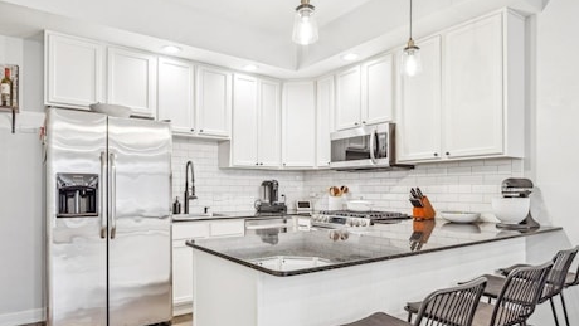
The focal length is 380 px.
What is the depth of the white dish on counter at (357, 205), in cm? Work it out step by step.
Edge pixels: (346, 205), (371, 205)
True span ≈ 27.2 cm
Span in the image = 371 - 346 = 25 px
Distance from the camera = focal length × true span / span in the image = 380 × 27.2 / 25 = 413.4 cm
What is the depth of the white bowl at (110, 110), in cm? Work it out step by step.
Edge pixels: (89, 107), (132, 112)
True span ≈ 35.2 cm
Span in the image = √((132 - 89)² + (112 - 107)²) = 43 px
Distance from the camera = focal length × true span / span in the image = 380 × 35.2 / 43 = 311.1 cm
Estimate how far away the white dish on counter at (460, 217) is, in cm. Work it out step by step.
Edge pixels: (440, 216), (481, 218)
True span ≈ 32.4 cm
Span in the image = √((481 - 440)² + (218 - 216)²) = 41 px
Distance from the camera = focal length × true span / span in the image = 380 × 32.4 / 41 = 300.3 cm
